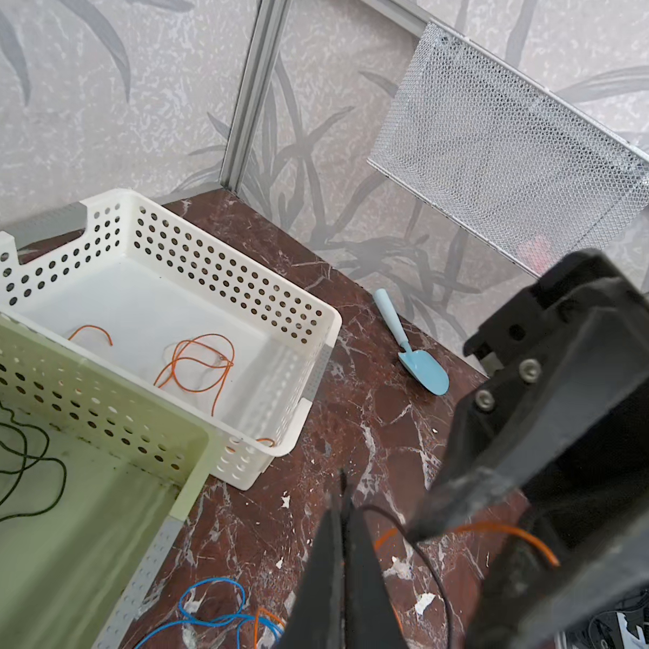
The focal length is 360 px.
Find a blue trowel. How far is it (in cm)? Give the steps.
Location: (416, 359)
Opposite edges: (373, 300), (443, 395)
Apparent span = sqrt((443 - 373)^2 + (395 - 300)^2) = 118 px
Actual span ≈ 19.3 cm
Depth = focal length * actual span / apparent span = 360 * 19.3 / 118 = 58.9 cm
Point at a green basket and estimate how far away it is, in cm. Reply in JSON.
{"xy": [52, 366], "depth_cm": 27.1}
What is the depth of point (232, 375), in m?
0.419
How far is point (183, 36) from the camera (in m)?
0.502
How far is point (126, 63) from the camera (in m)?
0.451
